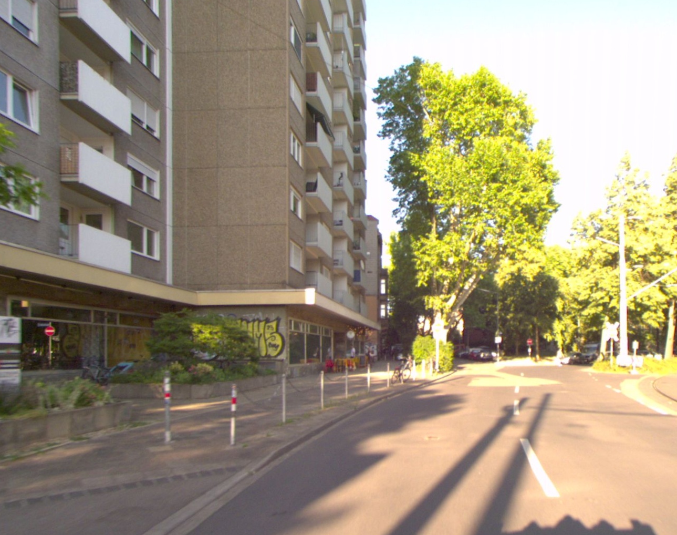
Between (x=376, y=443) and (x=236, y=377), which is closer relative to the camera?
(x=376, y=443)

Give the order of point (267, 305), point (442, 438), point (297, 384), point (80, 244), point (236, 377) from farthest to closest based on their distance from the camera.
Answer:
point (267, 305), point (297, 384), point (80, 244), point (236, 377), point (442, 438)

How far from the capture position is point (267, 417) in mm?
10881

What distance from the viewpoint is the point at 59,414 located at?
324 inches

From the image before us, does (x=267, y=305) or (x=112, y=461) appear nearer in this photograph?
(x=112, y=461)

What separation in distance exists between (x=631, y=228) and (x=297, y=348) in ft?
107

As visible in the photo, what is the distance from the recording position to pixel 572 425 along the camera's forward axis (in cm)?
867

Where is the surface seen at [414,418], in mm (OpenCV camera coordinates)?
(1844, 3593, 10948)

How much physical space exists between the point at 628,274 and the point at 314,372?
22.8m

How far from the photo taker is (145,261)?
69.0 feet

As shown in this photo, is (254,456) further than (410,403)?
No

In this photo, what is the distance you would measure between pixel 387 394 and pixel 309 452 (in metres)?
8.67

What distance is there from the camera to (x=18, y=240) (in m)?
16.5

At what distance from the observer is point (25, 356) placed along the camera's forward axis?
818 inches

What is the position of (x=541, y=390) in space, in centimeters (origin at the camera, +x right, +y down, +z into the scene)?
(781, 459, 1683)

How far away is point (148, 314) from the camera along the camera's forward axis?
21495 mm

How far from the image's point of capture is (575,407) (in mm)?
11305

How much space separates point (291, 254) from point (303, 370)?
5935 millimetres

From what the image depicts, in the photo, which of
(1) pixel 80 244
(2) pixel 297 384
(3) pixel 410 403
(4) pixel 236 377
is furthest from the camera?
(2) pixel 297 384

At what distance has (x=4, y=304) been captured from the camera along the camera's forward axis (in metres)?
15.7

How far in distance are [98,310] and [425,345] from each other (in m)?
22.0

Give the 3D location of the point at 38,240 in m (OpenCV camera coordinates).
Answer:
(-9.19, -0.63, 17.23)

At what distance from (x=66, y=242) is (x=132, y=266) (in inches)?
90.9
